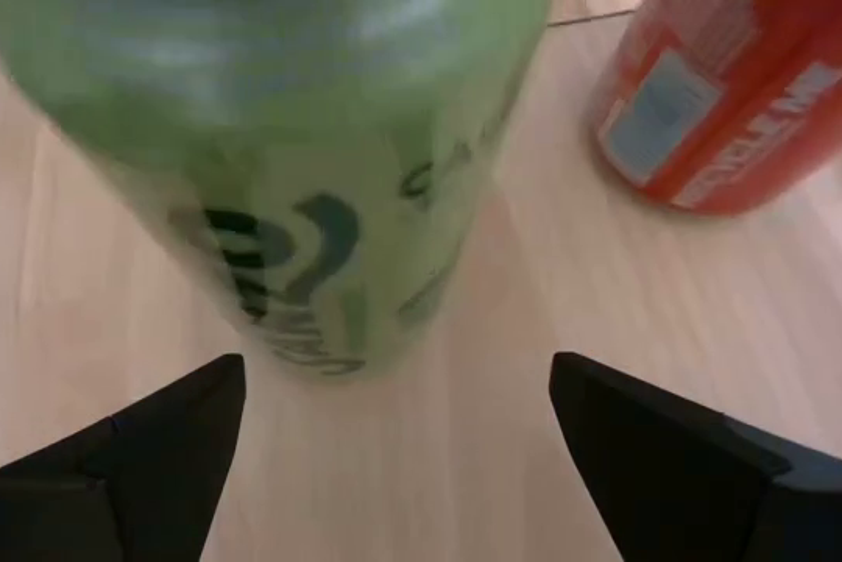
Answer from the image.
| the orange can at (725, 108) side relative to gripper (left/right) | right |
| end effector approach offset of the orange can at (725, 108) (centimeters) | 3.0 |
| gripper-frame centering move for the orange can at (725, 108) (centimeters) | right 7.6; up 5.3 |
